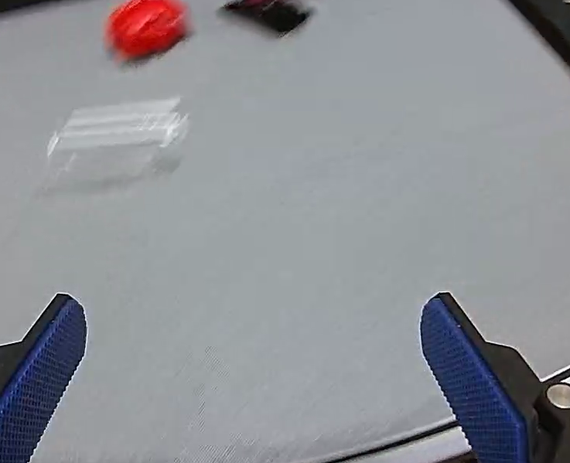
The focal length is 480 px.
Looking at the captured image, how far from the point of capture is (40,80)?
0.367m

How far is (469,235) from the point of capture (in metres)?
0.283

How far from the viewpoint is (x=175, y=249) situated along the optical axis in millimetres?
278

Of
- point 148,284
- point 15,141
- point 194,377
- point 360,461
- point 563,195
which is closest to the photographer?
point 360,461

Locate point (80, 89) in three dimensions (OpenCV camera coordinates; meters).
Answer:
(-0.171, -0.116, 0.358)

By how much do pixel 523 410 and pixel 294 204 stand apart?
9.14 inches

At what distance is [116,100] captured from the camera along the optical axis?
1.147 feet

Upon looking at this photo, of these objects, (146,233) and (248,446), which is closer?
(248,446)

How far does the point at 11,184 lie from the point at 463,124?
1.113 ft

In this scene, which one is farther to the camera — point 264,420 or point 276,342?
point 276,342

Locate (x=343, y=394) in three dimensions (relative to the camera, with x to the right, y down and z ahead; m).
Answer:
(0.030, 0.083, 0.232)

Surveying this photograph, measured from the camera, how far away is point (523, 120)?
34.1 centimetres

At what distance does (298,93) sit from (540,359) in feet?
0.833

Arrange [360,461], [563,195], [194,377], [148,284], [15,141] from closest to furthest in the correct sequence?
[360,461] → [194,377] → [148,284] → [563,195] → [15,141]

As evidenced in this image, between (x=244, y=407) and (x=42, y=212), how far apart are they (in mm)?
185

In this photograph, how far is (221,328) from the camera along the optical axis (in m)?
0.251

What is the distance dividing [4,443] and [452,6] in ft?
1.659

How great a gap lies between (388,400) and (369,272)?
75 mm

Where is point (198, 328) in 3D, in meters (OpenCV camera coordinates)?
(-0.046, 0.053, 0.251)

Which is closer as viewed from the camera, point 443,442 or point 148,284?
point 443,442

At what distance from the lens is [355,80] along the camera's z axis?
1.194 feet

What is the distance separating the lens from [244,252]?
10.95 inches

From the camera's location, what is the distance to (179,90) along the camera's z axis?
1.169 ft
